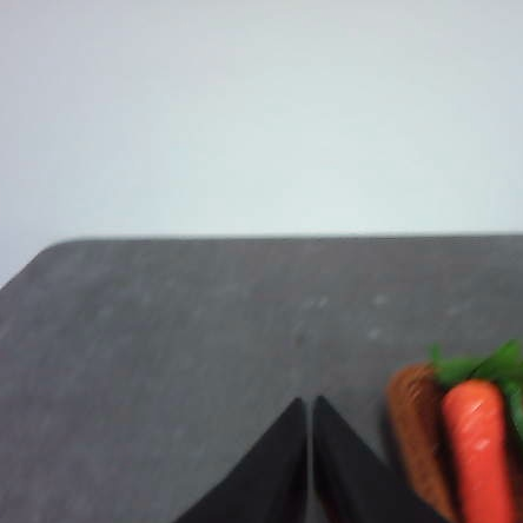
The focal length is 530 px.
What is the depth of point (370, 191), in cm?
78.2
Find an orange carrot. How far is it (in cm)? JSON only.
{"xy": [472, 405], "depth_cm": 35.3}
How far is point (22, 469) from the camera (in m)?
0.39
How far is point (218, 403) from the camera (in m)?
0.46
